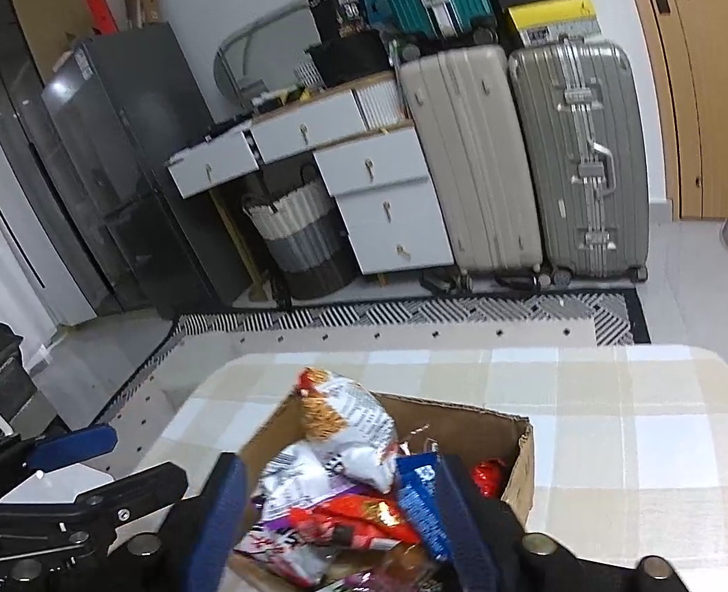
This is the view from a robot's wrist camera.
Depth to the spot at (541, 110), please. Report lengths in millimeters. Maybe 1200 mm.
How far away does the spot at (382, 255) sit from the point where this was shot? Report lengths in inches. Somewhere near 72 in.
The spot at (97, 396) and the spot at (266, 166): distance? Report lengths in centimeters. Looks like 153 cm.
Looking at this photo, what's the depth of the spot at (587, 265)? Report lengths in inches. It's about 57 in away.
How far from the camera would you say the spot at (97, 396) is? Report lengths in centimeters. It's 196 cm away.
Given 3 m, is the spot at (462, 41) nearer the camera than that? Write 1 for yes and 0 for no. 1
